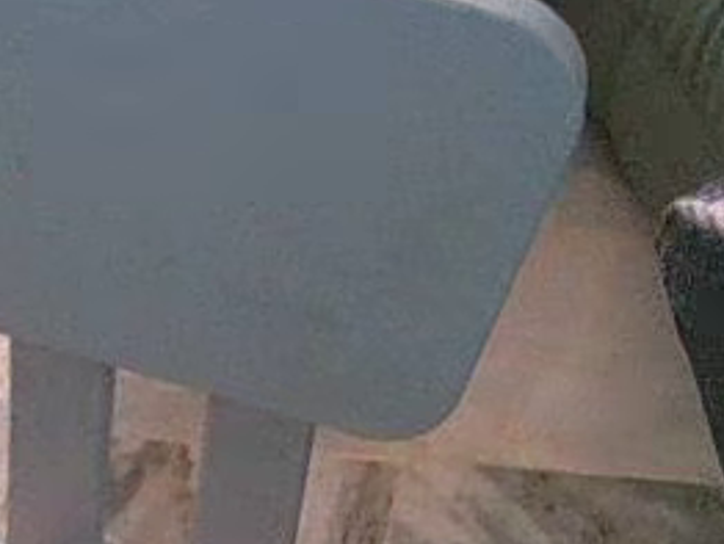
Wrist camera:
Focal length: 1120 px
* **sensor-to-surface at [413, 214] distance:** 15.2 in.
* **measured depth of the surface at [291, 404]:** 17.6 in.
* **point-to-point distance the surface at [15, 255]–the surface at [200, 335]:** 3.2 in.
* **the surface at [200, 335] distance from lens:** 17.2 in.
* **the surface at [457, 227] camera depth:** 15.2 in.
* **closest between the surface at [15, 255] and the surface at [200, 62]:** The surface at [200, 62].
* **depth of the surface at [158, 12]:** 14.4 in.
